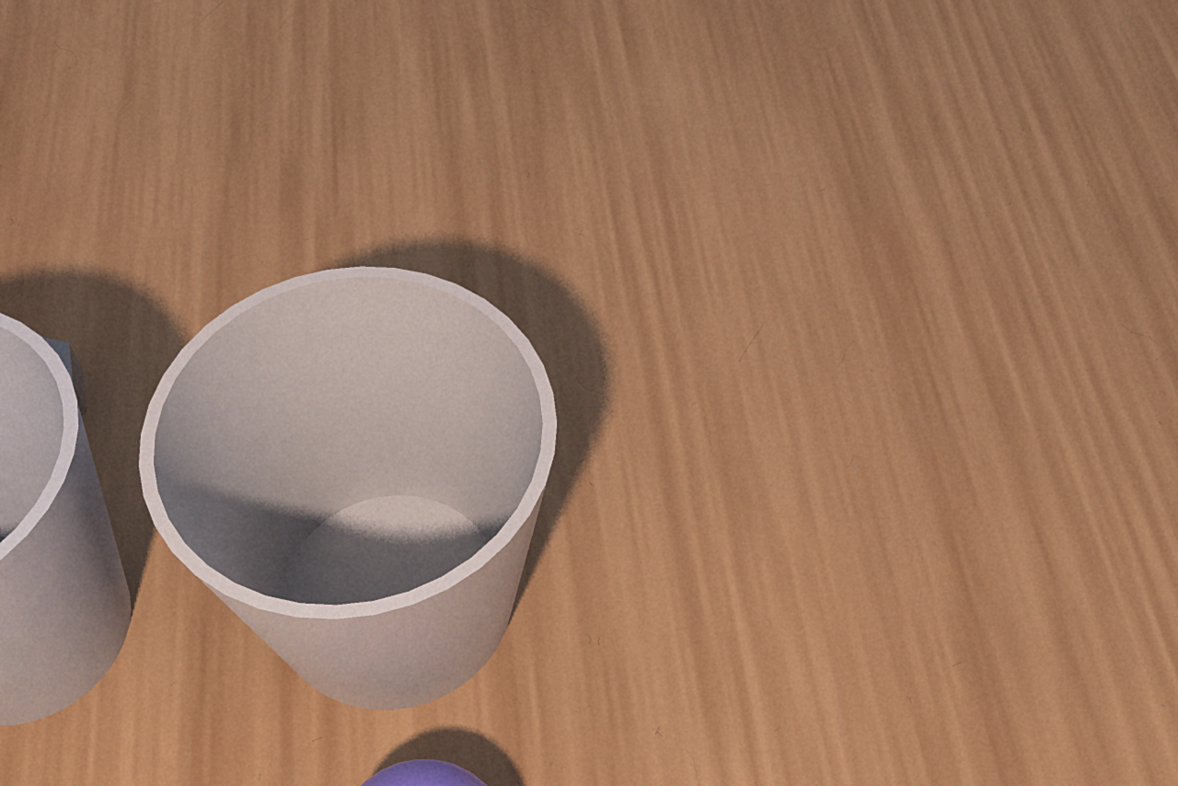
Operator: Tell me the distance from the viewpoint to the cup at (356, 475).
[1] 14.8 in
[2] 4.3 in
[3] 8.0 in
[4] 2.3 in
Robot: 1
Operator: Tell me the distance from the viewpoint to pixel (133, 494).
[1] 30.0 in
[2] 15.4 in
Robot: 2
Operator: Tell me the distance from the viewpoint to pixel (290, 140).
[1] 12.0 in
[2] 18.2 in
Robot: 2
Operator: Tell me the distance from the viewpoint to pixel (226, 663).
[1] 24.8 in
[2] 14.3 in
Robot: 2
